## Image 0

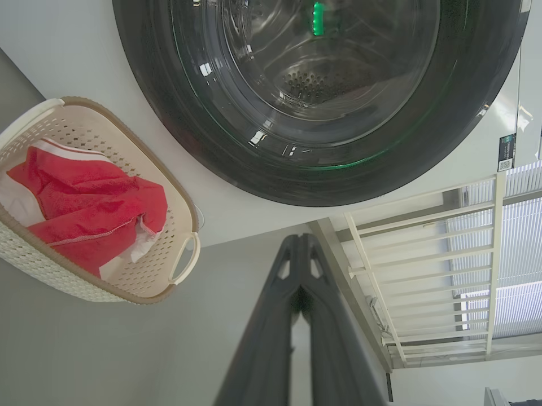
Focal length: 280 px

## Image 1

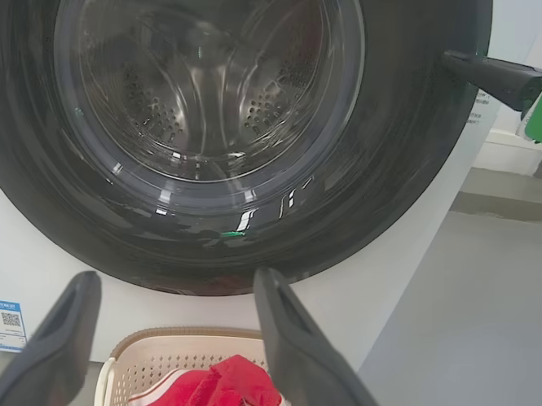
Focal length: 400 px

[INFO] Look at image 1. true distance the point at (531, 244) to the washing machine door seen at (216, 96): 118.3 cm
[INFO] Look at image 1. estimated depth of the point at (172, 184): 45.1 cm
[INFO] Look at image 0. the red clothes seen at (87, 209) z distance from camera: 34.1 cm
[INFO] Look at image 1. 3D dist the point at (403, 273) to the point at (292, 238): 16.5 cm
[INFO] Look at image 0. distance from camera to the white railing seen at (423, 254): 171.8 cm
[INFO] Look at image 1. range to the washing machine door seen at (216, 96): 42.6 cm
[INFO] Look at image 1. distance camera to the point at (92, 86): 38.2 cm
